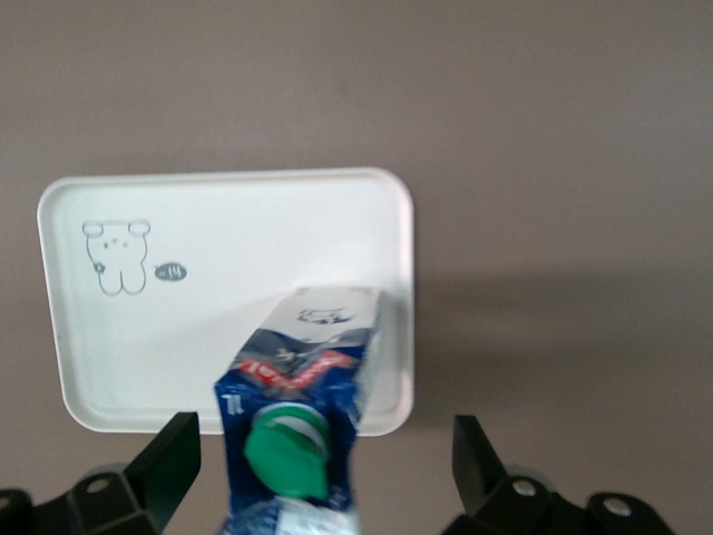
Question: Could you work out the distance between the tray at (x=223, y=245) and the spot at (x=615, y=231), in cm? Just the number.
Answer: 31.1

Question: Estimate the true distance between the spot at (x=533, y=291) and the spot at (x=138, y=359). In cm, please. Just the number.
Answer: 33.9

Question: Could you estimate how far the tray at (x=223, y=245) is from the camera, in cm? Just the number.
Answer: 35.3

Question: Please compute the straight-line distance between the spot at (x=547, y=294) and the spot at (x=335, y=473). In cm, please. Just the number.
Answer: 24.4

